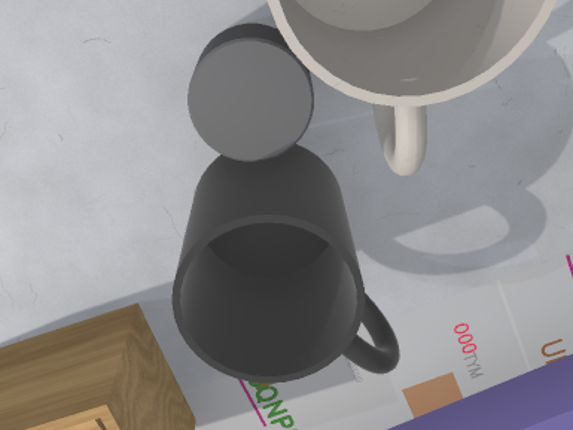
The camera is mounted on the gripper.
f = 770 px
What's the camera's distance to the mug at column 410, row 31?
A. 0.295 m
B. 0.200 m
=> A. 0.295 m
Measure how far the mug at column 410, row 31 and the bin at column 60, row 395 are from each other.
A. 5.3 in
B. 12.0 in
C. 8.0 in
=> C. 8.0 in
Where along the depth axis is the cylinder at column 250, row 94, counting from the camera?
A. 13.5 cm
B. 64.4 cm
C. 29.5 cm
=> C. 29.5 cm
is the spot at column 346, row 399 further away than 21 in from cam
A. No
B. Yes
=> A. No
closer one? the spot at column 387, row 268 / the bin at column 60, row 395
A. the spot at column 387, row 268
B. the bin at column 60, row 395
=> B. the bin at column 60, row 395
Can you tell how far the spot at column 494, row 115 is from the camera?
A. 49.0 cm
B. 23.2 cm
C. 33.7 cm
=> C. 33.7 cm
